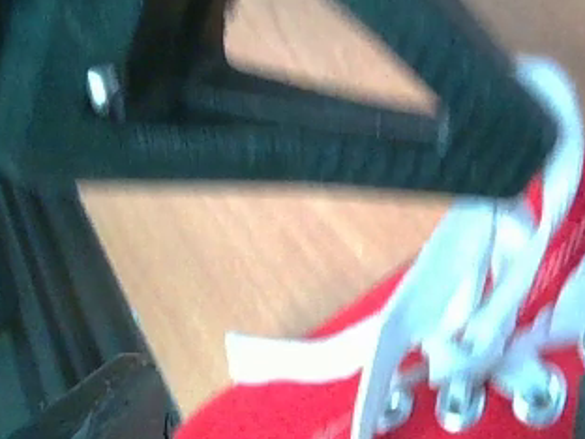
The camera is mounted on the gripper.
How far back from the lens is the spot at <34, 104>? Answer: 4 in
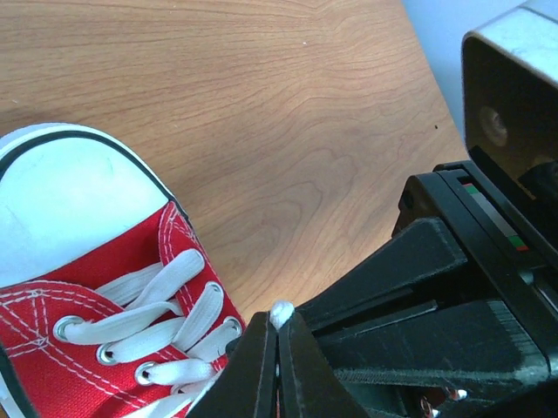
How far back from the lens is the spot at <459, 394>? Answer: 3 in
